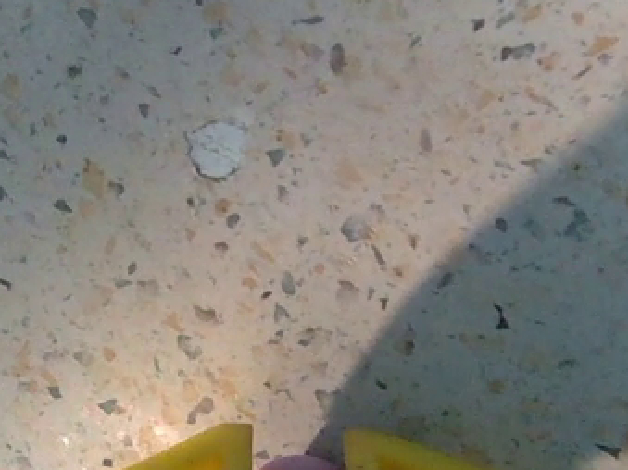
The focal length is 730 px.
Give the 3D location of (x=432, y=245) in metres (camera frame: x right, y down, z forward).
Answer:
(0.015, 0.001, 0.094)

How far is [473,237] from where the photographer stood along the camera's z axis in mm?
93

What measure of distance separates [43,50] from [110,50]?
0.033 feet

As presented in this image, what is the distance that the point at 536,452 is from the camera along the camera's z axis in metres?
0.096

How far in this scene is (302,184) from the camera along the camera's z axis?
0.314ft

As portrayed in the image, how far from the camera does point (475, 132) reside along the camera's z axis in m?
0.091

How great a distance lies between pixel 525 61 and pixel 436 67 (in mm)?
11

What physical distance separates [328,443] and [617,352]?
0.129 feet

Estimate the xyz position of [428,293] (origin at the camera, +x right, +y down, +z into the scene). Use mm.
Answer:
(15, 7, 95)

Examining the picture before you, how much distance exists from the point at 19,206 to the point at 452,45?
0.211 ft

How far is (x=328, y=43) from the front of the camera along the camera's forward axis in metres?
0.092

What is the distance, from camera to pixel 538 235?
0.301 ft

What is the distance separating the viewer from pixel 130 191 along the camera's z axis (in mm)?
100

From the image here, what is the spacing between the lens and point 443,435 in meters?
0.098

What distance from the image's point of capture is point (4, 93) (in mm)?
101

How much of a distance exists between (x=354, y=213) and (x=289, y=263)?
0.036 ft

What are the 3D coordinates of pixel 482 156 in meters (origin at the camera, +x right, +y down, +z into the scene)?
(0.021, -0.010, 0.092)

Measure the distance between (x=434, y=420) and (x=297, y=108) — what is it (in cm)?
4.5
